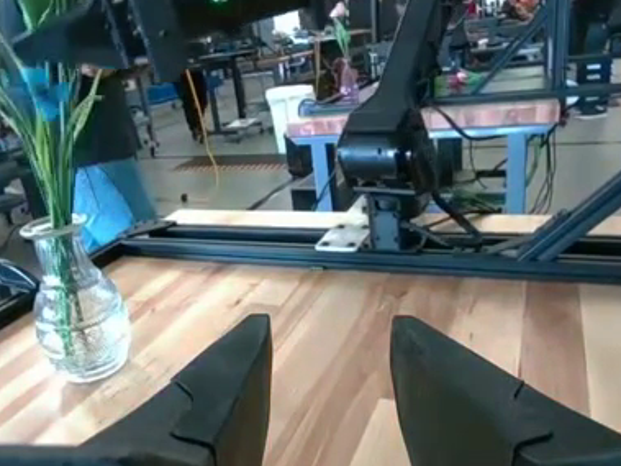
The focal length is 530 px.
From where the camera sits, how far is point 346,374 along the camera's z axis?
405 millimetres

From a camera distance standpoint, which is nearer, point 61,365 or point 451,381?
point 451,381

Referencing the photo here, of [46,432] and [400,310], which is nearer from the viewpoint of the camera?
[46,432]

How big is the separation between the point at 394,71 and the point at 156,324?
0.340 metres

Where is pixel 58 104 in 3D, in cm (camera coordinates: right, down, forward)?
(-16.8, -8.6, 34.9)

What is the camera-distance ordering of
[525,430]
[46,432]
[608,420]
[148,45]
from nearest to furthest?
[525,430] < [148,45] < [608,420] < [46,432]

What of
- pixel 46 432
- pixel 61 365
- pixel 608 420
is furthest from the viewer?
pixel 61 365

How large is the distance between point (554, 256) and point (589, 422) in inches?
19.32

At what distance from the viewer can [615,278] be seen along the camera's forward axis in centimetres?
48.8

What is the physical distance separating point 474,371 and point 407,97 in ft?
1.532

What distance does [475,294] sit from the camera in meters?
0.502

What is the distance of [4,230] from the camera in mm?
3793

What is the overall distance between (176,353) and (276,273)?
0.557ft

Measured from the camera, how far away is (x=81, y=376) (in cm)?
42.7

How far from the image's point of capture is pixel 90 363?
0.426 m

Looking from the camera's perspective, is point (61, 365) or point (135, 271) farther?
point (135, 271)

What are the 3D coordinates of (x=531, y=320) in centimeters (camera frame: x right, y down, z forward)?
(18.4, 7.4, 44.8)

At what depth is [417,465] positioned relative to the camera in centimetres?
9.0

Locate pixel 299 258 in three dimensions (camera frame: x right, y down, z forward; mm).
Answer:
(-14, 29, 604)

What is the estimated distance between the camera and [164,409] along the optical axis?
2.55 inches

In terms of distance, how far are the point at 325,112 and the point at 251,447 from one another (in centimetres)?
162.4

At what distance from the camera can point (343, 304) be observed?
513 mm

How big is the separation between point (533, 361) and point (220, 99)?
551.8 cm
